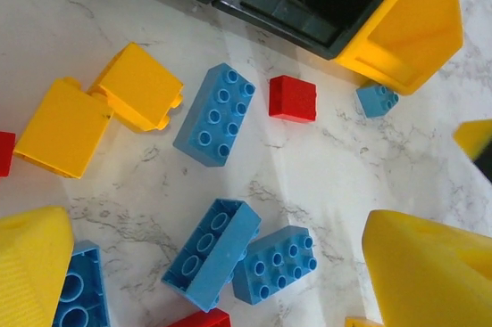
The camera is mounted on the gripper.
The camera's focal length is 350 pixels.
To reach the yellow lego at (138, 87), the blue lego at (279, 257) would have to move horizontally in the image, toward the left.
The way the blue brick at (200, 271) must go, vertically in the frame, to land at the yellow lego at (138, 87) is up.
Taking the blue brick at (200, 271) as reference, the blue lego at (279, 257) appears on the right side in the photo.
